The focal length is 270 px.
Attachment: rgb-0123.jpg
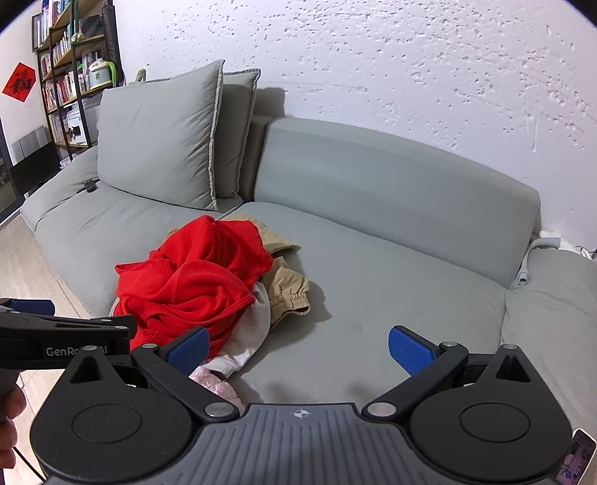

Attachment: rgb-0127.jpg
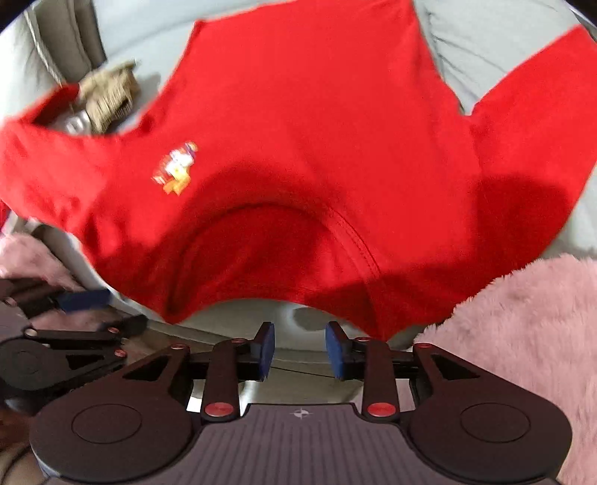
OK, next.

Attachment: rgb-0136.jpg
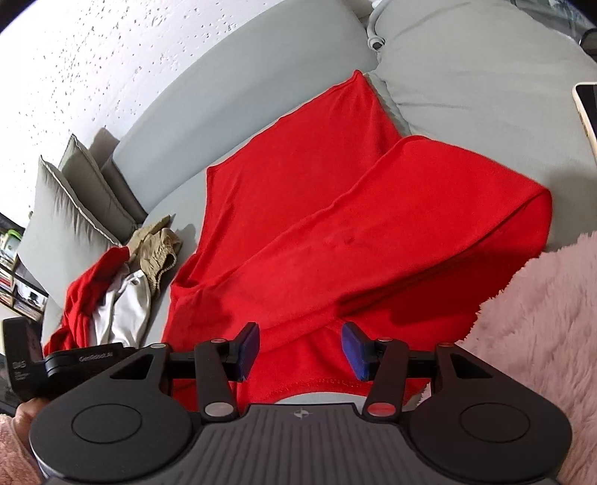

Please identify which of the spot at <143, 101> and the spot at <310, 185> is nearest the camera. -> spot at <310, 185>
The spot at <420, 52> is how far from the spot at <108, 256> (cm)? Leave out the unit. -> 65.8
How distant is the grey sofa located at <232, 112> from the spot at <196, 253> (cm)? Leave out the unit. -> 42.5
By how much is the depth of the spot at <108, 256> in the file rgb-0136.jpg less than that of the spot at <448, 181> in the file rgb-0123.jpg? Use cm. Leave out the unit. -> 17.5
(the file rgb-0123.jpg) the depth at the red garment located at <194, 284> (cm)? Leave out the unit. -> 36.5
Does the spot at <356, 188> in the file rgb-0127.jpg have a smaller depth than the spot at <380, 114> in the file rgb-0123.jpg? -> Yes.
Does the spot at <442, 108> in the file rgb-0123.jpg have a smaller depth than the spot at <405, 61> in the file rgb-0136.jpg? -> No.
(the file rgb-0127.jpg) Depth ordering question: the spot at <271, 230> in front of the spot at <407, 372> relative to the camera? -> No.
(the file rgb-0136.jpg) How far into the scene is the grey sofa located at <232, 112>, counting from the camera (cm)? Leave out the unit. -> 61.8
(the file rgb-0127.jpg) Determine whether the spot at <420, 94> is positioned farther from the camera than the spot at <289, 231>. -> Yes.
